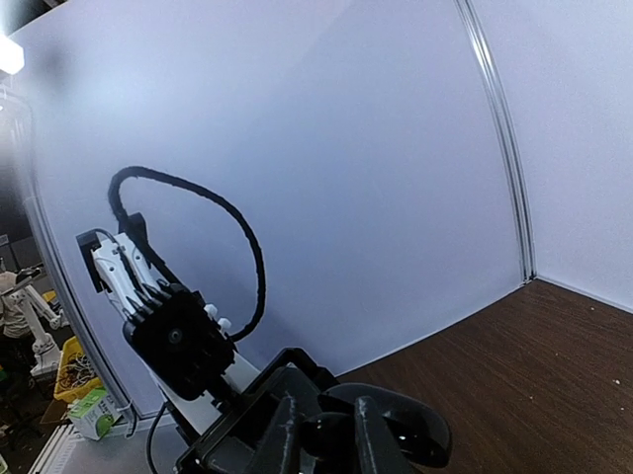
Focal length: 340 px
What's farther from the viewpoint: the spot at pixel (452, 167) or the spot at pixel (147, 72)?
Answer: The spot at pixel (452, 167).
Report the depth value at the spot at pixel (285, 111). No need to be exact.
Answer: About 59cm.
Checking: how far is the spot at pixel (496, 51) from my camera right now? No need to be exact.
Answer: About 61cm.
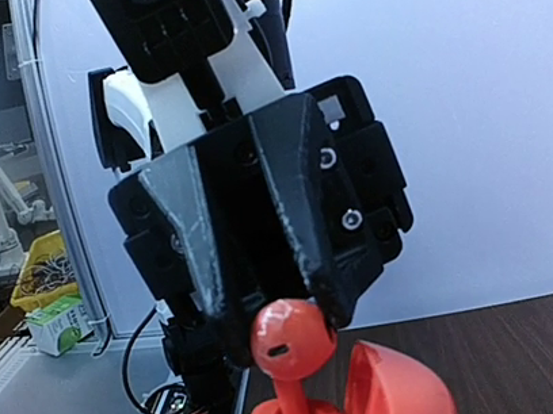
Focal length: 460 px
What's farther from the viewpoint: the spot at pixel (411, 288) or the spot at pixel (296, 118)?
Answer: The spot at pixel (411, 288).
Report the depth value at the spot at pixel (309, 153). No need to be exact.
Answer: About 11cm.
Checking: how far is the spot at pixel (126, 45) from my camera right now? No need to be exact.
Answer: About 13cm.
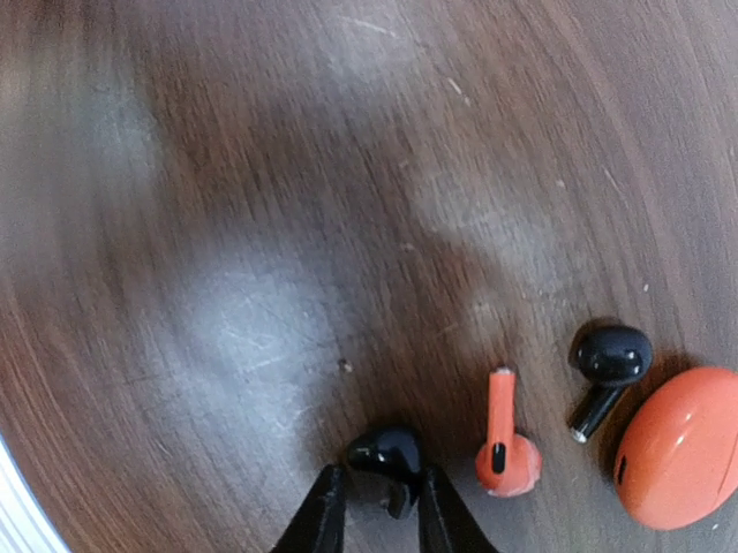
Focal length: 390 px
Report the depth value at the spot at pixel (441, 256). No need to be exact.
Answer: About 9cm.
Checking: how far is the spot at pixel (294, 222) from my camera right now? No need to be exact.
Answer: About 9cm.
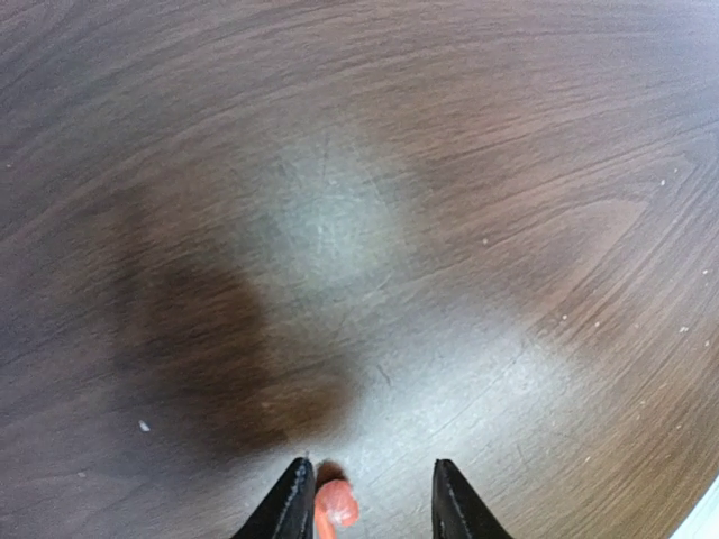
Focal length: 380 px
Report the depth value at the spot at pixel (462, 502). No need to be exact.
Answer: About 7cm.
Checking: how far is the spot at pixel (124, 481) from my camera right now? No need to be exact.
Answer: About 11cm.
